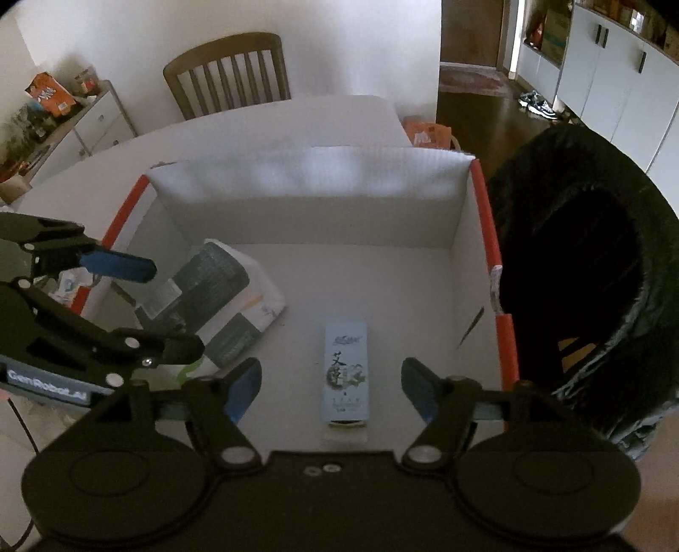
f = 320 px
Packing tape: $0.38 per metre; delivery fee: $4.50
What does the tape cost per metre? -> The tape costs $0.38 per metre.
What is the distance between the camera and the pale blue carton at <345, 374>? -> 202 millimeters
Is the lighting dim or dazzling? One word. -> Dim
Assess if point <235, 316> is at a larger distance from the camera than point <307, 153>. Write 1 for yes and 0 for no. -> 1
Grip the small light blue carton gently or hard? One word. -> Gently
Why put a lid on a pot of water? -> To make it boil faster
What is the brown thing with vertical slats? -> It is the back of a wooden chair.
Which is at a greater distance from the camera, the pouch at <221, 297> or the box at <488, 238>? -> the pouch
